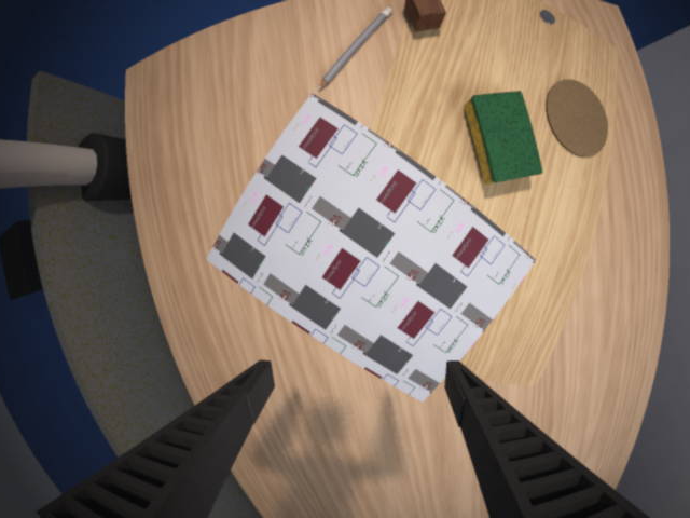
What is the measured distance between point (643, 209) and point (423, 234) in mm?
316

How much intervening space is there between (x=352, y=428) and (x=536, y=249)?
30.5 cm

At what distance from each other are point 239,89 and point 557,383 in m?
0.528

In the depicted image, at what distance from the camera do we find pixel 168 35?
96.7cm

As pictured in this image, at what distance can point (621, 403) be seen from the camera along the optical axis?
0.312 m

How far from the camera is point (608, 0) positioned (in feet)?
2.396

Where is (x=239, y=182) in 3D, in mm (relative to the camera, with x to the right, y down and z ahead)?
(-111, -79, 305)

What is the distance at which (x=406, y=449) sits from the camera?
34.5 cm

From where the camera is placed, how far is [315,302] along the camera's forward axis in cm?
31.8

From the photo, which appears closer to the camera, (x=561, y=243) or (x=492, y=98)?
(x=492, y=98)

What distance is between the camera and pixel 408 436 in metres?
0.341

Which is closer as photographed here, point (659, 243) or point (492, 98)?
point (492, 98)

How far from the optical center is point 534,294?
0.297 m

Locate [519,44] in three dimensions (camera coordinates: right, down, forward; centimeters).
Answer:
(19.1, -24.6, 25.0)

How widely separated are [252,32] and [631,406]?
0.774 metres

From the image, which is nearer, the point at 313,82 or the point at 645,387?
the point at 313,82

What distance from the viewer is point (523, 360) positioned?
31.2 centimetres
